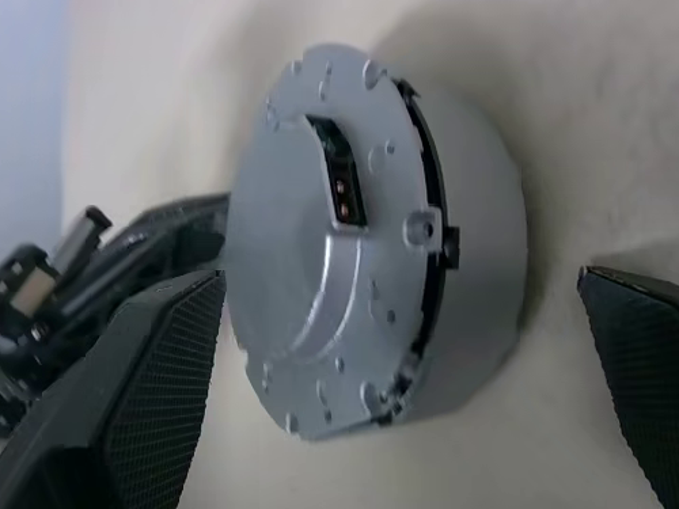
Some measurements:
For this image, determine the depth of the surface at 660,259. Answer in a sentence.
I'd say 0.093 m.
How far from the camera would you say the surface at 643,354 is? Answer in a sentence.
It's roughly 0.080 m from the lens.
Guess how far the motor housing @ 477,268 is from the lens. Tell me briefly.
About 0.096 m.
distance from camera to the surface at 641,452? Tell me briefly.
Roughly 0.081 m.
